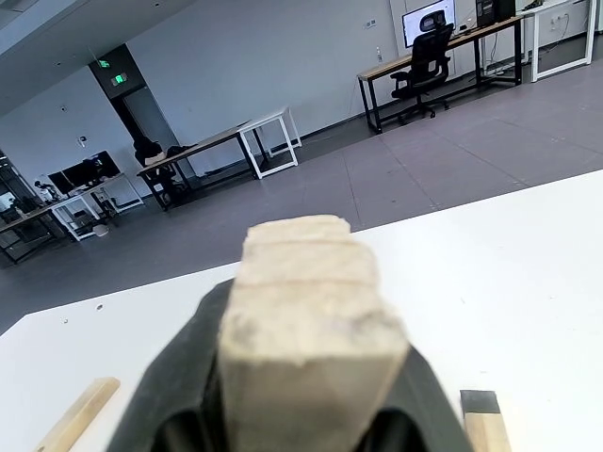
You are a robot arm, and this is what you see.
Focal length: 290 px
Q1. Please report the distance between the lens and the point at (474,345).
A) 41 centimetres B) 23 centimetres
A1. B)

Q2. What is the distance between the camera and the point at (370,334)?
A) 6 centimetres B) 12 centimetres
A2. A)

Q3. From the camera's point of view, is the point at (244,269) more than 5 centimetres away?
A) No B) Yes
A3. B)

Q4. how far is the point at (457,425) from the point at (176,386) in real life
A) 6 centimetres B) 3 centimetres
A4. A)

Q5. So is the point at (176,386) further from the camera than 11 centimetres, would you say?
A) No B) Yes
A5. A)

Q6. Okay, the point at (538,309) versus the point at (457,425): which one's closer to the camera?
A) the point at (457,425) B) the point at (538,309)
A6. A)

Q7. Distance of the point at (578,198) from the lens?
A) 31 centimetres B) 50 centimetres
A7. A)

